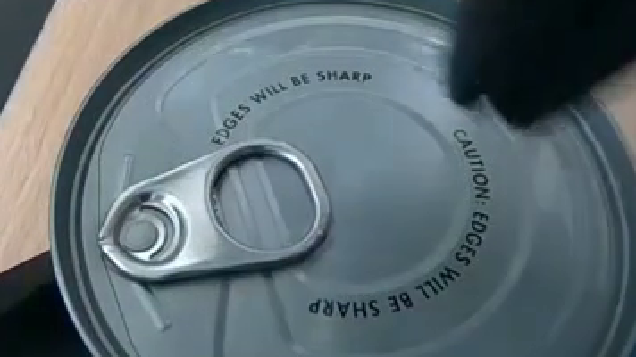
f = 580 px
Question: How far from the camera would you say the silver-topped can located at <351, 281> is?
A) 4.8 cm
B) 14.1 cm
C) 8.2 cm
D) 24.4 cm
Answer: C

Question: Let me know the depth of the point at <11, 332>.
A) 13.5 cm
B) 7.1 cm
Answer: B

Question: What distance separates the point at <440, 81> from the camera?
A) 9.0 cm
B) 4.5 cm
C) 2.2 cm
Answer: A

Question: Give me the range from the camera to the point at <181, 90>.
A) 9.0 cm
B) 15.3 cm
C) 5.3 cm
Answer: A

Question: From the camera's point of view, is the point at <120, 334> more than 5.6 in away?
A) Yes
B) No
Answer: B

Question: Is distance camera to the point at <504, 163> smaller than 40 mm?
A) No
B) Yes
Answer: A

